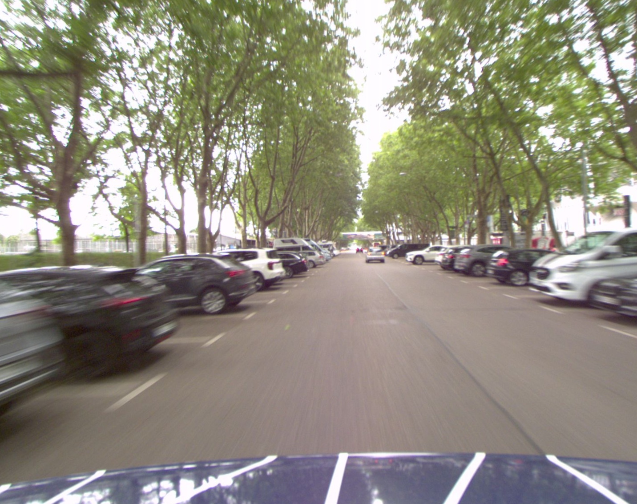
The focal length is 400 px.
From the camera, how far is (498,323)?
7.92 metres

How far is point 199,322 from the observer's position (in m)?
9.95

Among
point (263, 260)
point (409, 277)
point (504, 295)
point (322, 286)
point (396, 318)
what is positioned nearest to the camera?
point (396, 318)

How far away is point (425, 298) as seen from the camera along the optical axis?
11871 millimetres

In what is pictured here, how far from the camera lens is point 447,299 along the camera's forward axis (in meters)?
11.4

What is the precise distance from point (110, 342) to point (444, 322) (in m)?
6.07

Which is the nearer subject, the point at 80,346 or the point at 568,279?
the point at 80,346

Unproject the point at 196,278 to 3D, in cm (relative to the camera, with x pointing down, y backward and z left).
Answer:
(64, -1014, 293)

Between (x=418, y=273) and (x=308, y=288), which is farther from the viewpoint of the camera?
(x=418, y=273)

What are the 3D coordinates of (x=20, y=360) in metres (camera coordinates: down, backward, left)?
(0.96, -3.78, 2.62)

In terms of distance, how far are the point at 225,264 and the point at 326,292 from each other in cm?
516

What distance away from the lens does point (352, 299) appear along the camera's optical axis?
11890 mm

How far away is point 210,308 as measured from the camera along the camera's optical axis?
33.1 feet

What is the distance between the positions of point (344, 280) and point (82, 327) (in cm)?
1410

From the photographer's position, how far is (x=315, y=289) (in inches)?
628

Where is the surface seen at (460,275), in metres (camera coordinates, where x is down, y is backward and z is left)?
(1.18, -19.65, -7.12)

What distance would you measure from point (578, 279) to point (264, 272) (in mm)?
10248

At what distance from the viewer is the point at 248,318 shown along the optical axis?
10073 mm

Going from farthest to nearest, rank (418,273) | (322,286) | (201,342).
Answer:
(418,273) → (322,286) → (201,342)

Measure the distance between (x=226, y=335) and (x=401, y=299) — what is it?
215 inches

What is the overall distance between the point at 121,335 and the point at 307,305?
22.6 feet

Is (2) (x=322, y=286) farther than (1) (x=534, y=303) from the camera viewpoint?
Yes

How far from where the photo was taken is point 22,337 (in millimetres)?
3883
